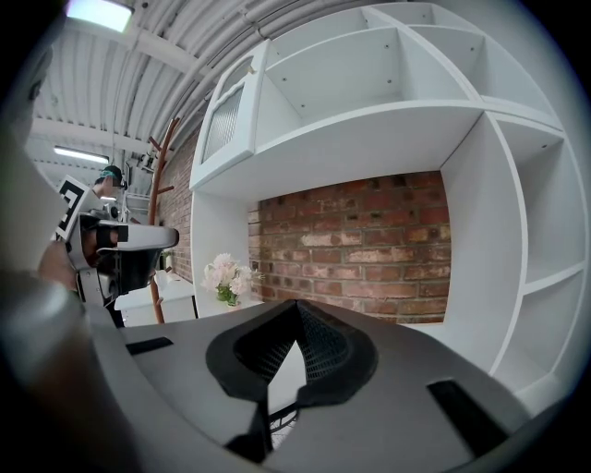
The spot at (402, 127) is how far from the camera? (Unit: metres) 0.163 metres
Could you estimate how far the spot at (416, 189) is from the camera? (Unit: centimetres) 36.0 centimetres
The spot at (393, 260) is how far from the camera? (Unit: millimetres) 394 millimetres
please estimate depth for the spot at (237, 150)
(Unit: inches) 10.2 inches
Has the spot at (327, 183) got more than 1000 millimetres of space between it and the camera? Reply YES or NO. NO
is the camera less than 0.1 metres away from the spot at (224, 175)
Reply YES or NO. NO
